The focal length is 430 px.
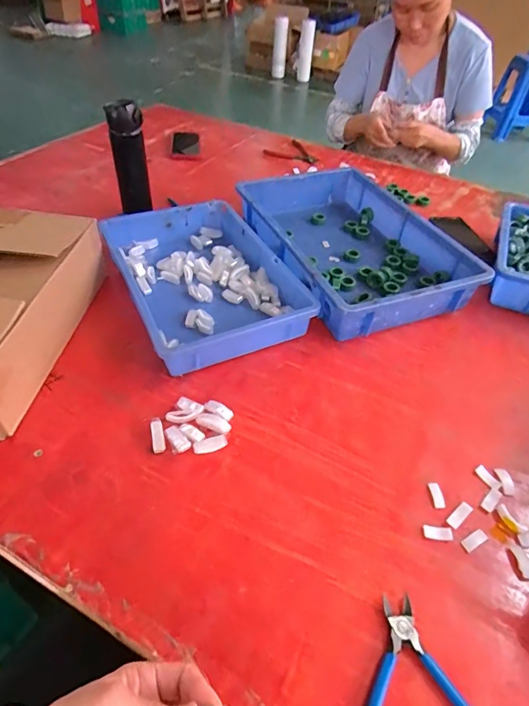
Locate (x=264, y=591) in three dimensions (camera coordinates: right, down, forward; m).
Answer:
(0.000, 0.228, 0.411)

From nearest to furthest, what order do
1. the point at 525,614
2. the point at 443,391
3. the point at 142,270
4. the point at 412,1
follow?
the point at 525,614
the point at 443,391
the point at 142,270
the point at 412,1

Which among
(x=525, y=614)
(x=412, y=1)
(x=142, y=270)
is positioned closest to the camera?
(x=525, y=614)

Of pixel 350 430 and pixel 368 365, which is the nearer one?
pixel 350 430

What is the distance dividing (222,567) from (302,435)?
0.18 m

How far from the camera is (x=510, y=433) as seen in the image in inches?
22.03

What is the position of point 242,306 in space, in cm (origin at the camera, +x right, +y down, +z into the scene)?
(-3.6, -7.6, 70.4)

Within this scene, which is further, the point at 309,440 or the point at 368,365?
the point at 368,365

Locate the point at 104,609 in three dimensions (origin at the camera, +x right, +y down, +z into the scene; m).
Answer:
(-0.147, 0.236, 0.394)

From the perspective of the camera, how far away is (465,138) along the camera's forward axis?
1283mm

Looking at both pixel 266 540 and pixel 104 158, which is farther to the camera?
pixel 104 158

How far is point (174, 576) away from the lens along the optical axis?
0.42 meters

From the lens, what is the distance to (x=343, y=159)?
119.1 centimetres

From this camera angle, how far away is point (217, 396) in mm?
576

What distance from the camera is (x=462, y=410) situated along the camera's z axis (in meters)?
0.59

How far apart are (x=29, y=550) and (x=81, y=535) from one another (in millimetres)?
49

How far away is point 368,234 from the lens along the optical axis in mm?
883

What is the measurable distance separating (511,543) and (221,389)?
0.38 m

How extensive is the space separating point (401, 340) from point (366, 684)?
0.46 metres

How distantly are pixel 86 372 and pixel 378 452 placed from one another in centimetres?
41.2

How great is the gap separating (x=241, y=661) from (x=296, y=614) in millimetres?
61

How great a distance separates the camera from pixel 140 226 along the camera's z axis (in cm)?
78.9

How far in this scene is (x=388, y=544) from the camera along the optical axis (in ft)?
1.48
